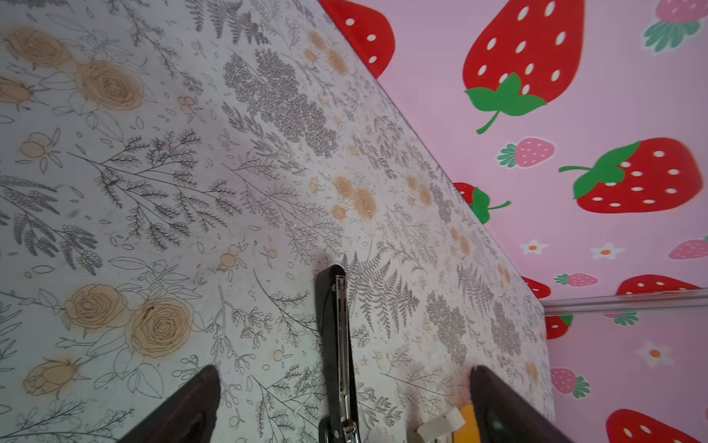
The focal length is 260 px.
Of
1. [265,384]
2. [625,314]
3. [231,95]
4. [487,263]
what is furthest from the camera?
[625,314]

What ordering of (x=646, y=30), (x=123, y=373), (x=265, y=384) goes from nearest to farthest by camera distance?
(x=123, y=373) < (x=265, y=384) < (x=646, y=30)

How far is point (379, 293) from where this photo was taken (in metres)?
0.343

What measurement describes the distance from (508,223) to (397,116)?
0.403 m

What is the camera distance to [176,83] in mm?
242

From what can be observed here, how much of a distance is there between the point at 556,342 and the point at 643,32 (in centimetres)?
75.1

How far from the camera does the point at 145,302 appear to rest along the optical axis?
182 mm

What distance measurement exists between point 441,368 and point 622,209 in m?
0.523

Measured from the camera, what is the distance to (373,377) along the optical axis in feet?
0.982

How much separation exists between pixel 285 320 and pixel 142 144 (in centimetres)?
18.8

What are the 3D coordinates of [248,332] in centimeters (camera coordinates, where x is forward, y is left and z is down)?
(22.3, 9.4, 9.2)

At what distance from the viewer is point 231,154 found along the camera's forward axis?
25.9 cm

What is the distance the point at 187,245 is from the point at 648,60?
644 millimetres

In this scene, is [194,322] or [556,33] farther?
[556,33]

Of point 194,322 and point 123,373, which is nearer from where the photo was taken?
point 123,373

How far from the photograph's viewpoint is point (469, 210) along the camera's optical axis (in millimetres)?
620

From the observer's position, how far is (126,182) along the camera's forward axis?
0.638 feet

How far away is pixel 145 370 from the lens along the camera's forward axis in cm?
17.1

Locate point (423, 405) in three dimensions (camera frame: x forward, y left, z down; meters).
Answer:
(0.342, -0.094, 0.233)

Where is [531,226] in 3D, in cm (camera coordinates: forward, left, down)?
(65.7, -44.5, 1.2)

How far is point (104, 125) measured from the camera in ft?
0.643

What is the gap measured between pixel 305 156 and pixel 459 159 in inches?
15.95

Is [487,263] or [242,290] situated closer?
[242,290]
